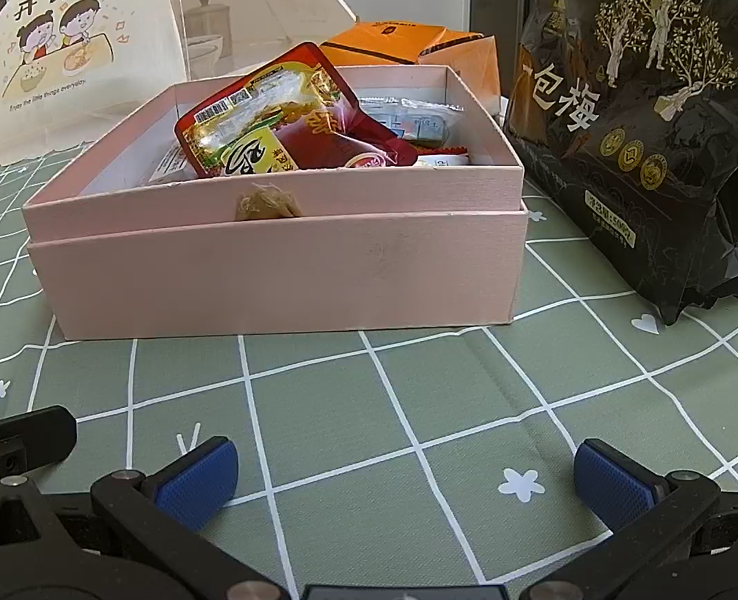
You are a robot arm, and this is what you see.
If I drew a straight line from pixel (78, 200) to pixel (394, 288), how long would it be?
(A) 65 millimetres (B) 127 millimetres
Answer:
(B) 127 millimetres
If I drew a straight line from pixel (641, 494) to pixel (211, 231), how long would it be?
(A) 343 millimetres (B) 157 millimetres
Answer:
(B) 157 millimetres
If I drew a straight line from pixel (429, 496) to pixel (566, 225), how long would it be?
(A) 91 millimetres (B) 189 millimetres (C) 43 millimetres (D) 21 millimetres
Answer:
(B) 189 millimetres
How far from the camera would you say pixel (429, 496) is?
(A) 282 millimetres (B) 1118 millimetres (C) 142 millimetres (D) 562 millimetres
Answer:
(C) 142 millimetres
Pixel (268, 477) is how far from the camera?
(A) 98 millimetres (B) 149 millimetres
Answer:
(B) 149 millimetres
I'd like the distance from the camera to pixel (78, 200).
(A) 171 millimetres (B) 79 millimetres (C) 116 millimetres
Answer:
(A) 171 millimetres
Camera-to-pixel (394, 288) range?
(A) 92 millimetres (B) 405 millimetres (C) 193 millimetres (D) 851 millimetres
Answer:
(C) 193 millimetres
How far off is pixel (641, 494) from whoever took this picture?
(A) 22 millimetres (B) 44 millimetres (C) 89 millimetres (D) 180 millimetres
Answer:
(C) 89 millimetres
